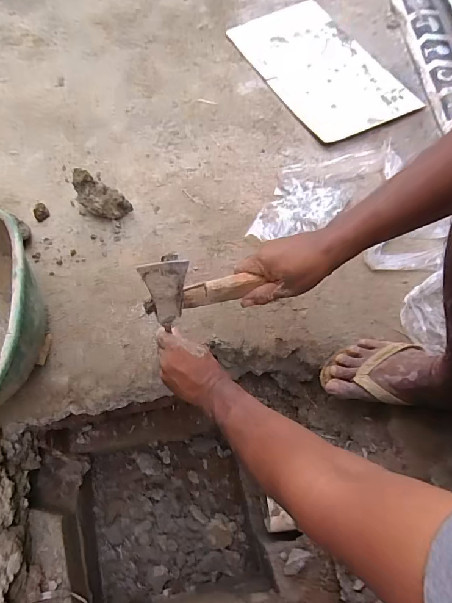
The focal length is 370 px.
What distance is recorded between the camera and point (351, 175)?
82.9cm

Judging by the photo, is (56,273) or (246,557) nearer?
(56,273)

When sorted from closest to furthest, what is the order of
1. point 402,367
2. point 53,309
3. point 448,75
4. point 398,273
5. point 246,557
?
point 402,367 < point 53,309 < point 398,273 < point 246,557 < point 448,75

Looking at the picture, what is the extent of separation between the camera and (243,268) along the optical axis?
50.1 centimetres

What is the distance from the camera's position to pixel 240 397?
445 millimetres

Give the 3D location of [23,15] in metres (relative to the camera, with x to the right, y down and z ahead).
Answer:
(-0.534, -0.709, 1.068)

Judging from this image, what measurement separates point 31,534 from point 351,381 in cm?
63.3

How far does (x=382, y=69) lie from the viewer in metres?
0.990

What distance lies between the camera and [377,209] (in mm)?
455

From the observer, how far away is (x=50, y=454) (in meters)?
0.733

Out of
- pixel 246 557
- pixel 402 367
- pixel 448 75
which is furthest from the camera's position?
pixel 448 75

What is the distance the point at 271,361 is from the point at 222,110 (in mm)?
580

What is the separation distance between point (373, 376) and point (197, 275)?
0.340 metres

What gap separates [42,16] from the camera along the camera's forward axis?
106.1 cm

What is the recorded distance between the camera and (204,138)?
2.854 ft

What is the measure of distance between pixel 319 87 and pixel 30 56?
0.691m

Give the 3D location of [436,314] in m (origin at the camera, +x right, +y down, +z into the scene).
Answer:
(0.343, 0.035, 0.668)

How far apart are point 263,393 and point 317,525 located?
1.539ft

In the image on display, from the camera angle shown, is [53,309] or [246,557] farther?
[246,557]

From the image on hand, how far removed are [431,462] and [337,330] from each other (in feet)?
0.804

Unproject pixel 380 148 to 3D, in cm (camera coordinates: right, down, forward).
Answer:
(29.1, -27.7, 83.8)

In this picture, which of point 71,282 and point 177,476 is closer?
point 71,282

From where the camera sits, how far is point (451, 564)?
17.8 cm
